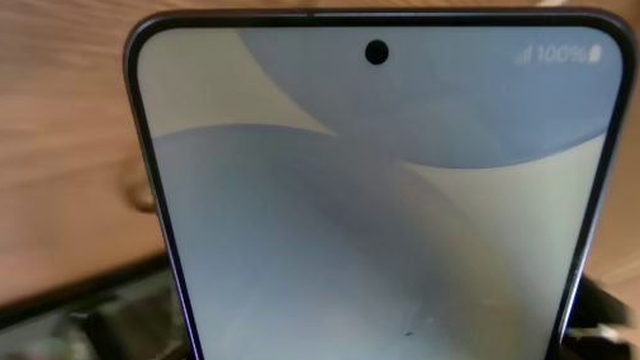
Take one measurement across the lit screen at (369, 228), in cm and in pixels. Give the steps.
Physical span ≈ 7.3 cm
Opposite edges: (162, 230), (593, 227)
Span in pixels = √((593 - 162)² + (230 - 227)²) = 431 px
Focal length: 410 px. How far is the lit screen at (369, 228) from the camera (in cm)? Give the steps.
Depth = focal length × physical span / span in pixels = 410 × 7.3 / 431 = 6.9 cm
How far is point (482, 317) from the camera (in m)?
0.077
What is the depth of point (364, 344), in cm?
8.1
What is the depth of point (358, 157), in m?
0.063
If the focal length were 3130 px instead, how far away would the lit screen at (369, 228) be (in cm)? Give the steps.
Depth = focal length × physical span / span in pixels = 3130 × 7.3 / 431 = 53.0 cm
